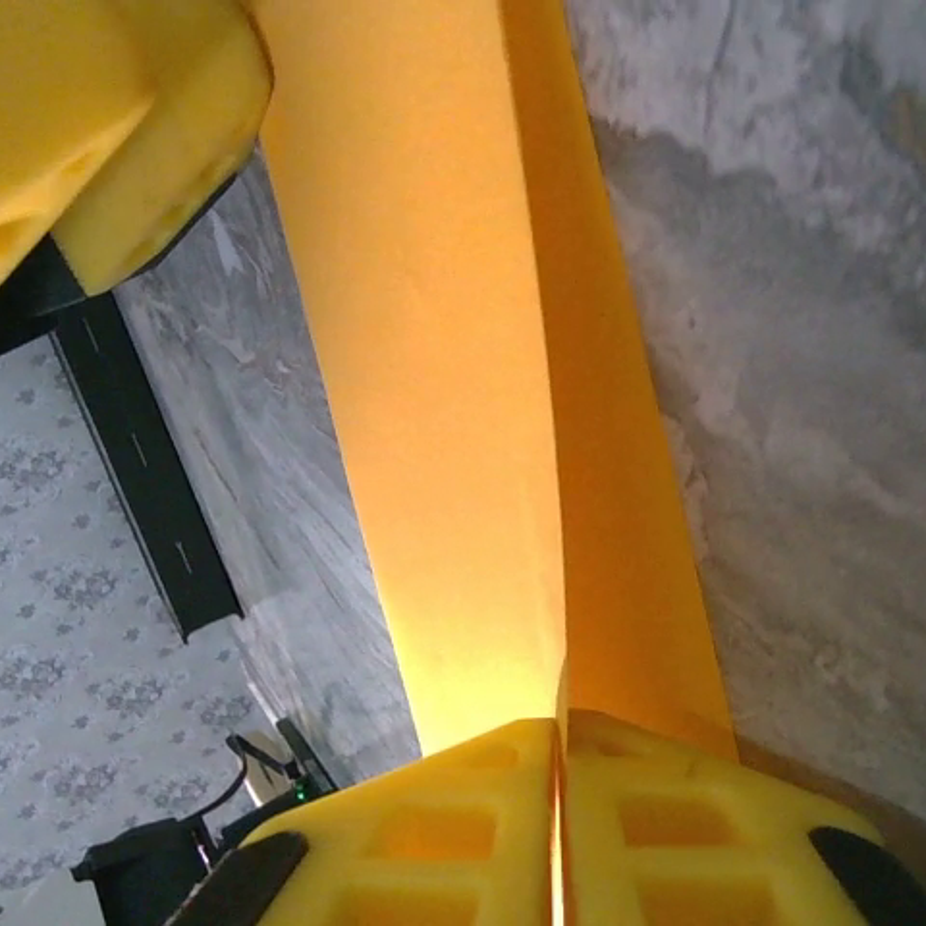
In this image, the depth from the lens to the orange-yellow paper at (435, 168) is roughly 4 inches.
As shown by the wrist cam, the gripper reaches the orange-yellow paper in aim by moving up.
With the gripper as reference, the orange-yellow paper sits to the left.
